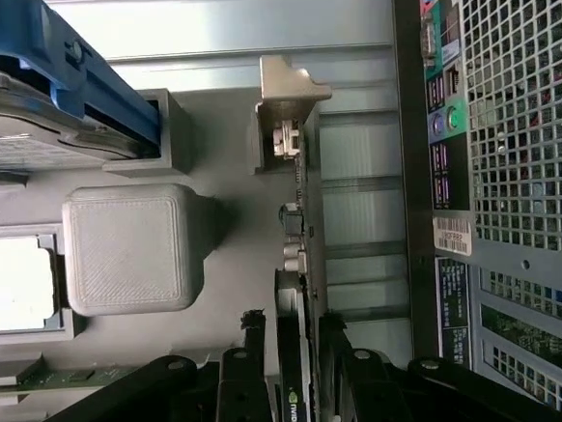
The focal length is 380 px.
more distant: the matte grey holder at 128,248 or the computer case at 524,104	computer case
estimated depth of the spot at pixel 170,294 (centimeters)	8.1
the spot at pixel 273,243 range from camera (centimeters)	22.2
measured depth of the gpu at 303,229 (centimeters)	15.2
